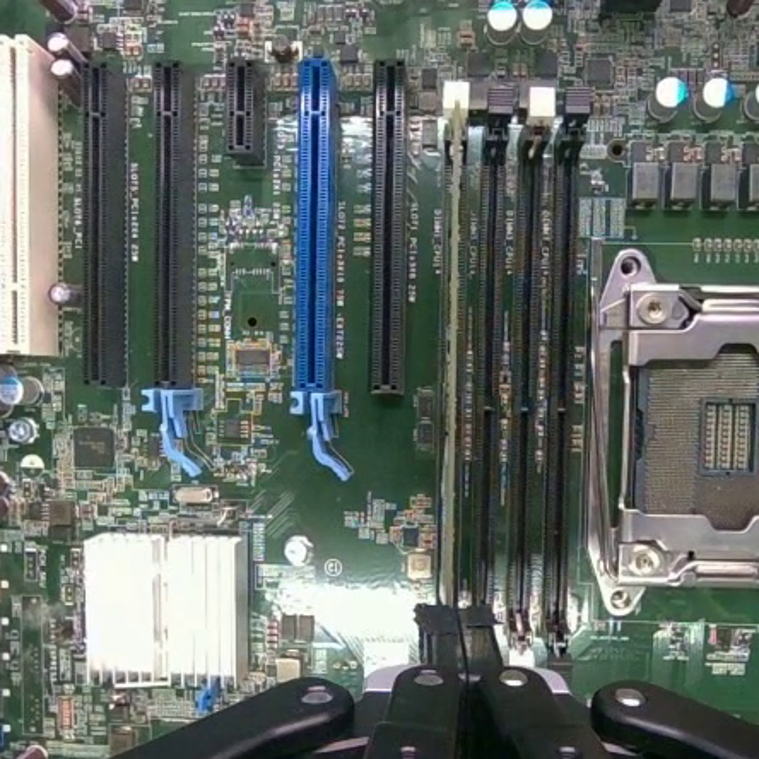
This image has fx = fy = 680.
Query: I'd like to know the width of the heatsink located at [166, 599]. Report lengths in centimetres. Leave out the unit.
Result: 4.5
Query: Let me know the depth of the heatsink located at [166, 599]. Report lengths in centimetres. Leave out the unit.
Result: 18.8
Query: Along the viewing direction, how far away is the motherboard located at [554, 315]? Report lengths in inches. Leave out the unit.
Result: 7.4
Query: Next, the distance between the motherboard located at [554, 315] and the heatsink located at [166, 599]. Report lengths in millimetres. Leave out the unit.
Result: 135
